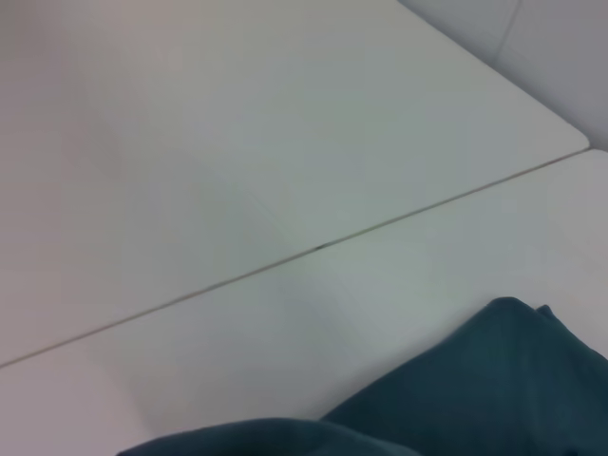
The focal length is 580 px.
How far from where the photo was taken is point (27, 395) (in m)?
0.384

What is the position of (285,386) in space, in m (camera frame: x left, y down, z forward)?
(0.009, 0.113, 0.424)

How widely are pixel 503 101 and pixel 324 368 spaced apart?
21.13 inches

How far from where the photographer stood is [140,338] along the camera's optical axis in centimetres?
43.0

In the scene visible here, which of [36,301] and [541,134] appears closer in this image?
[36,301]

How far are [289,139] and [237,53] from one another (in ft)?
0.610

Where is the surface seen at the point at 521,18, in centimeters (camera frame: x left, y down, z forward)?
(-31.6, -30.2, 82.8)

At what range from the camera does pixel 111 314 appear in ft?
1.441

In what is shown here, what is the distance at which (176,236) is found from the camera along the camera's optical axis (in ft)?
1.672

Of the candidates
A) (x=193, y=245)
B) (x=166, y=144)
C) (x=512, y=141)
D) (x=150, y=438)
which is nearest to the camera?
(x=150, y=438)

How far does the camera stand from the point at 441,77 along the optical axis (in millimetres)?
826

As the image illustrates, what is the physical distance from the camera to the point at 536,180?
68.3cm

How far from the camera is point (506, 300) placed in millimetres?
523

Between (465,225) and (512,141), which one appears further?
(512,141)

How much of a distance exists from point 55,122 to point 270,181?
22.5 cm

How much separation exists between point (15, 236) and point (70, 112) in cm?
18.2

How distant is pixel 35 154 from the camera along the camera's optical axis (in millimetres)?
550

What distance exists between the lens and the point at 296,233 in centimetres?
54.2

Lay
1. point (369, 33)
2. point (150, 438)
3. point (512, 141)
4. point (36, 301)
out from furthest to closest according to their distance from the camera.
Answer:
point (369, 33) > point (512, 141) > point (36, 301) > point (150, 438)

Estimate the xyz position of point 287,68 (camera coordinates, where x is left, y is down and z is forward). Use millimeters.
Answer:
(14, -213, 760)

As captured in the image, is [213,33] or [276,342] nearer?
[276,342]

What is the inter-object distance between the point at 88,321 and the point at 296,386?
0.161m

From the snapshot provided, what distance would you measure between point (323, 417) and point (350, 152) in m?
0.329
